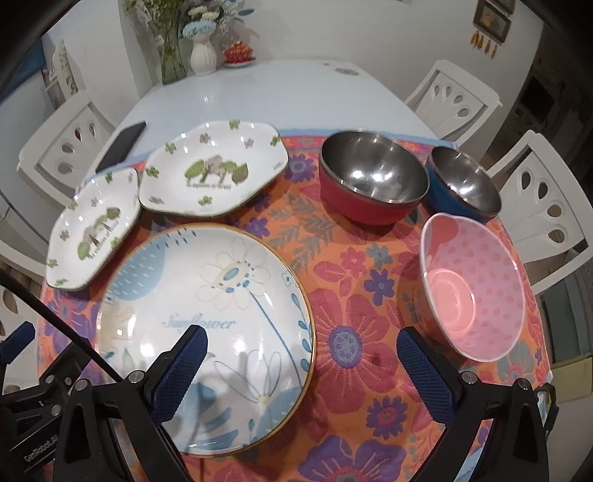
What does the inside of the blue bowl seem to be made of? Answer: Shiny metal, likely steel
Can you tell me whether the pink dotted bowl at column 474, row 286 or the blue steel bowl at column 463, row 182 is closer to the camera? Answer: the pink dotted bowl
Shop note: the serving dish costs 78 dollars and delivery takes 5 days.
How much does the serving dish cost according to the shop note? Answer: 78 dollars
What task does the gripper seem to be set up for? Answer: Handling or sorting plates and bowls
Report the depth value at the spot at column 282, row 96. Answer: approx. 40.7 centimetres
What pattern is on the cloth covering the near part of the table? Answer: It has a colourful pattern of large flowers and leaves on an orange background.
